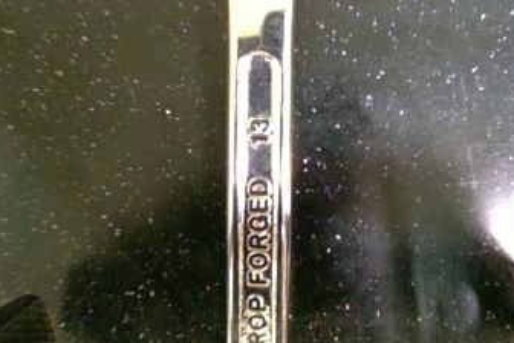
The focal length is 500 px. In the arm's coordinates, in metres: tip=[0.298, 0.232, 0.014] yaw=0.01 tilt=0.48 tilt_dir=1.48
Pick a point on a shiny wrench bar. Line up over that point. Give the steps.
Shiny wrench bar: at (262, 173)
Where the gripper would land: (280, 317)
Gap right in the picture ~ -0.004 m
Gap up in the picture ~ 0.029 m
Picture right, in the arm's axes = (cos(yaw), sin(yaw)) = (cos(0.01), sin(0.01)) = (1.000, 0.010)
Picture up, in the arm's axes = (-sin(yaw), cos(yaw)) = (-0.010, 1.000)
Move = gap right * picture right + gap up * picture up = -0.004 * (1.000, 0.010) + 0.029 * (-0.010, 1.000) = (-0.004, 0.029) m
New position = tip + move = (0.298, 0.232) + (-0.004, 0.029) = (0.294, 0.261) m
Length of the move = sqrt((-0.004)**2 + 0.029**2) = 0.029 m
Lined up before the move (within 0.02 m)? 0.029 >= 0.02, so no
